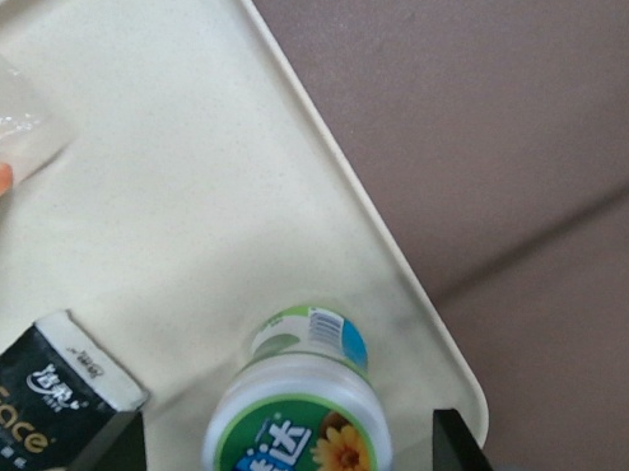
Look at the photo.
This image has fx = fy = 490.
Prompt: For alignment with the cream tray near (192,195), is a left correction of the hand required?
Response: yes

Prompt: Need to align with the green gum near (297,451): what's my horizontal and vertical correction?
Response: 0.1 inches to the right, 0.0 inches down

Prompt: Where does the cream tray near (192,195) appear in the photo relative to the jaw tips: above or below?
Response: above

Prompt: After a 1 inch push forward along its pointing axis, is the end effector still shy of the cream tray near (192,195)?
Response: yes

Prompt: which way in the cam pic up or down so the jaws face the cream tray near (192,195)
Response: up

